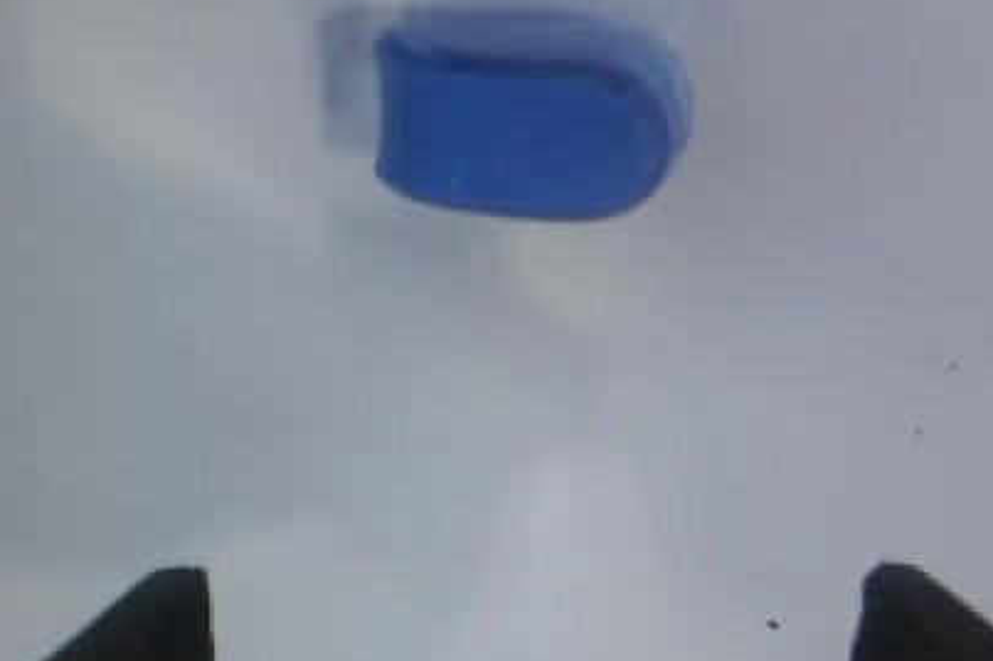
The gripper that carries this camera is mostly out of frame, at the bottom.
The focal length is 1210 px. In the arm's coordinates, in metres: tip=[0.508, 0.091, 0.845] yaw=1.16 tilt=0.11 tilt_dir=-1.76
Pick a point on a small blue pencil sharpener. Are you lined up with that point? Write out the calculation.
Small blue pencil sharpener: at (518, 114)
Going straight down, the gripper lands at: (579, 366)
Offset right in the image ≈ -0.006 m
Offset up in the image ≈ 0.046 m
Image right, in the arm's axes = (cos(yaw), sin(yaw)) = (cos(1.16), sin(1.16)) = (0.399, 0.917)
Image up, in the arm's axes = (-sin(yaw), cos(yaw)) = (-0.917, 0.399)
Move = offset right × image right + offset up × image up = -0.006 × (0.399, 0.917) + 0.046 × (-0.917, 0.399) = (-0.045, 0.013) m
Target = tip + move = (0.508, 0.091) + (-0.045, 0.013) = (0.463, 0.104) m
Length of the move = √((-0.045)² + 0.013²) = 0.047 m
Lined up (within 0.02 m)? 0.047 ≥ 0.02, so no
